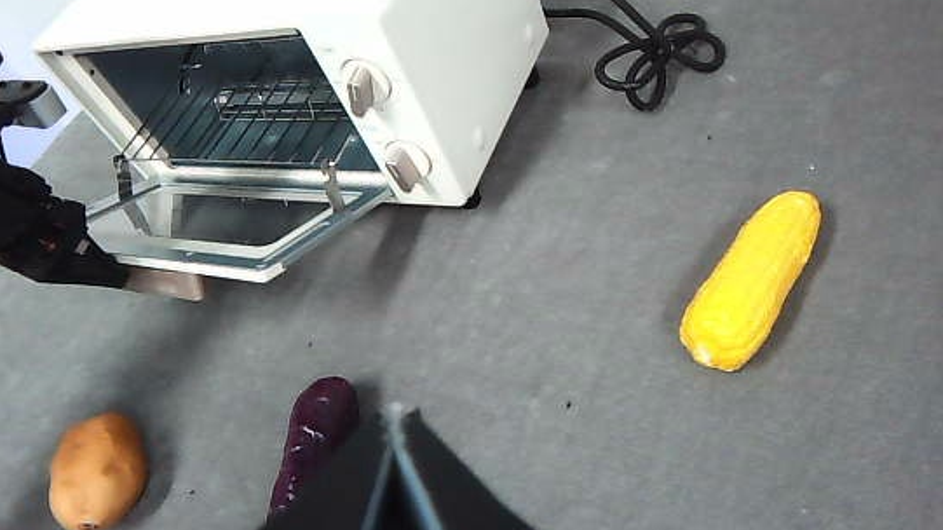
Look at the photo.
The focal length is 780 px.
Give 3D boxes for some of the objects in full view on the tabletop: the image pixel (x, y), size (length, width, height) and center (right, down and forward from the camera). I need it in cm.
- yellow corn: [734, 311]; [12.5, 3.8, 4.0]; [17.0, 1.3, 48.7] cm

